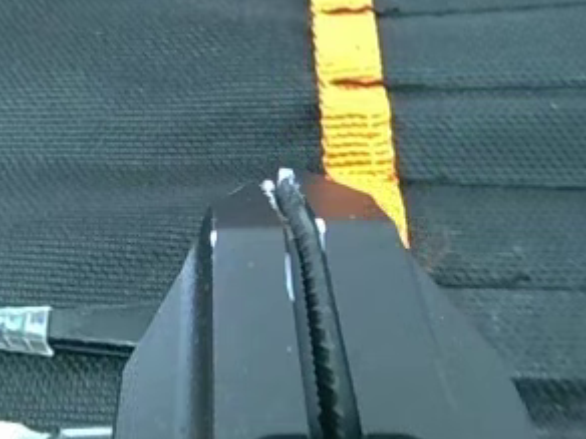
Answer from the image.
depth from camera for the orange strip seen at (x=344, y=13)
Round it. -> 5 inches
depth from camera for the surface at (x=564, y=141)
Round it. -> 5 inches
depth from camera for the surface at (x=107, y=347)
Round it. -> 4 inches
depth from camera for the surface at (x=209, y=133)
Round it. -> 5 inches
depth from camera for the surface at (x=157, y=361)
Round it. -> 3 inches
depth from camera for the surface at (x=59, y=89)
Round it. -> 5 inches
